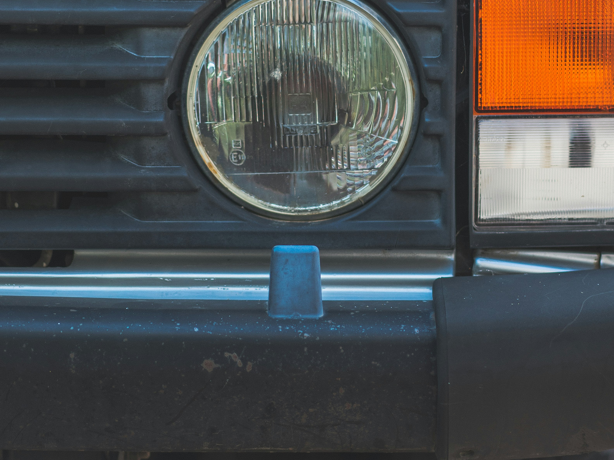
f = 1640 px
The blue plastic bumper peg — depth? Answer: roughly 1.22 metres
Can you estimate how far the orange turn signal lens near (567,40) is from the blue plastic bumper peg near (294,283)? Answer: roughly 0.28 metres
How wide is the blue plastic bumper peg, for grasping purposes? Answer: roughly 0.04 metres
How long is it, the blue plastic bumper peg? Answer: roughly 0.05 metres
